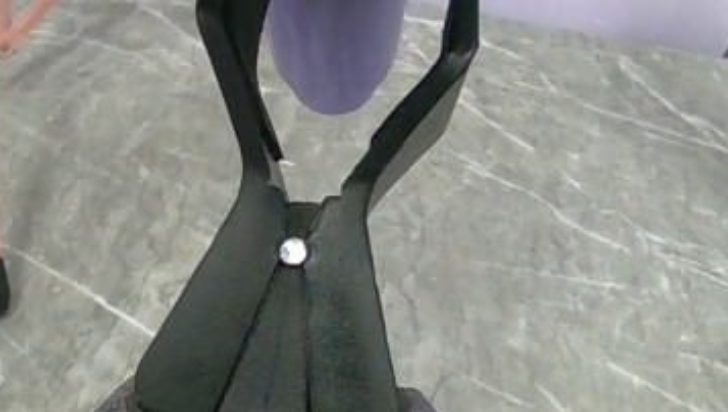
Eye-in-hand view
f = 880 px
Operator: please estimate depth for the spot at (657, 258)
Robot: Approximately 493 mm.
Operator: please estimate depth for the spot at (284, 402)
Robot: Approximately 127 mm.
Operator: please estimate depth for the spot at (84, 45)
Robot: Approximately 631 mm.
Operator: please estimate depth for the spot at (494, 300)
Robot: Approximately 450 mm.
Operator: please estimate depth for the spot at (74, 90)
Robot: Approximately 578 mm.
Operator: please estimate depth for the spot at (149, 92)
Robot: Approximately 584 mm.
